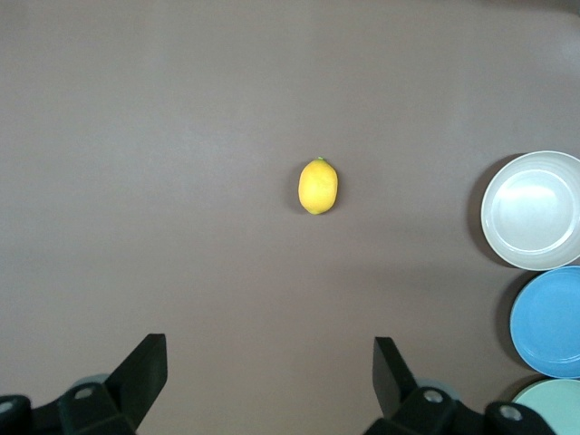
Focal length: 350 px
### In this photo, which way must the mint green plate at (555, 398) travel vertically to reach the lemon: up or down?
up

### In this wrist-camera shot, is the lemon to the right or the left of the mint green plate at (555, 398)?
left

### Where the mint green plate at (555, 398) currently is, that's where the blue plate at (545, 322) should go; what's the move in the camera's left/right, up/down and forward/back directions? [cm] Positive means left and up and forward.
-1.9, -13.5, 0.4

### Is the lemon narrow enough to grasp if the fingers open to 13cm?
Yes.

